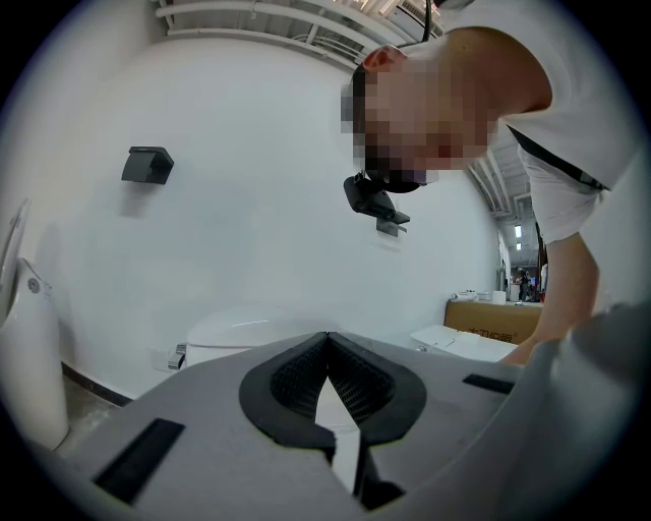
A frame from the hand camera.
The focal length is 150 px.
(1) How far is the spot at (407,301) from me, looking through this camera?
Solution: 90 centimeters
(2) I'd like the distance from the camera to the spot at (398,265).
Solution: 87 centimeters
(3) At what distance from the camera does the spot at (329,177) appear?
Solution: 72 centimeters
(4) In this picture, how far from the camera is the spot at (286,277)?
Solution: 61 centimeters
(5) depth check: the spot at (208,154) beyond the spot at (448,211)?
Solution: no
(6) Would you say the spot at (226,263) sits under 38 centimeters away from the camera?
Solution: no
(7) What's the length of the vector from the spot at (448,211) to the spot at (226,263)?
Solution: 186 centimeters
